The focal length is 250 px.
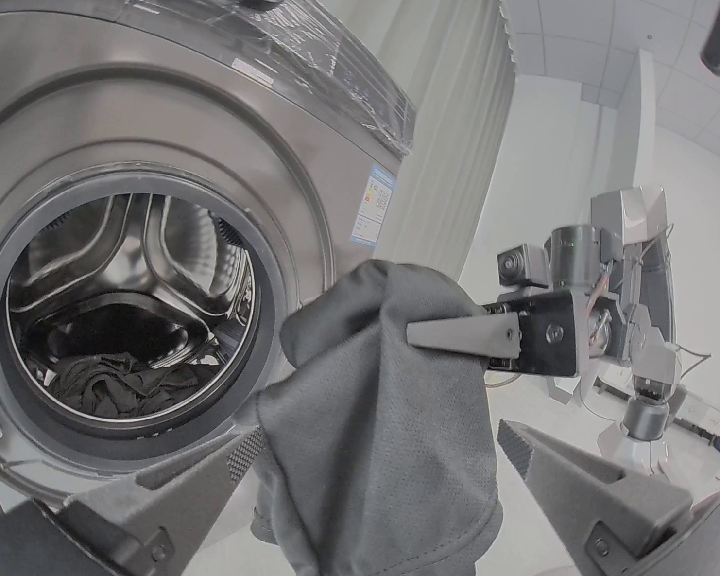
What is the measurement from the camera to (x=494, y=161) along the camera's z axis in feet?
6.795

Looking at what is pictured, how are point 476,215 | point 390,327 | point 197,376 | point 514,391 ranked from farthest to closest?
point 476,215
point 514,391
point 197,376
point 390,327

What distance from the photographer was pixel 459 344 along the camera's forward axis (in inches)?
4.94

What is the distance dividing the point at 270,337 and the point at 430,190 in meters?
1.326

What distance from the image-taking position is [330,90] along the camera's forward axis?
221 millimetres

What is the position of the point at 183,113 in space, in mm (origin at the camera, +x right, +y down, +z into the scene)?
(-134, -132, 146)

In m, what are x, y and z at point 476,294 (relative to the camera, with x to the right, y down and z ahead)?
(1.132, 0.055, 2.305)

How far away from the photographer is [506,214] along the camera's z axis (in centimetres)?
208.8

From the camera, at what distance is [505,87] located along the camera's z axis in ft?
5.497

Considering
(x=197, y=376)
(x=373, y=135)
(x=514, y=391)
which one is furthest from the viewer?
(x=514, y=391)

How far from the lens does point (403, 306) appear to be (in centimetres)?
12.8

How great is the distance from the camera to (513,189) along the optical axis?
2027mm

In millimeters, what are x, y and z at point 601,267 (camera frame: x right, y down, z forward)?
(203, -20, 159)

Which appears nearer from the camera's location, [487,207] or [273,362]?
[273,362]

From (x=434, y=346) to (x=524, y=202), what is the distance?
251.4cm

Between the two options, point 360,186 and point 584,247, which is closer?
point 584,247

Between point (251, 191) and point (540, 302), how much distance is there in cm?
24.9

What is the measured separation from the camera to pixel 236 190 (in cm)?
20.9

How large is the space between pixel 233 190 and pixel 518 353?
25.5cm

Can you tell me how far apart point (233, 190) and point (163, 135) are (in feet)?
0.251

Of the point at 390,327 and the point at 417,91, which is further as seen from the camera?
the point at 417,91

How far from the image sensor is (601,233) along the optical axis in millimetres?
160

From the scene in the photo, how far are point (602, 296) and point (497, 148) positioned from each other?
2.520m
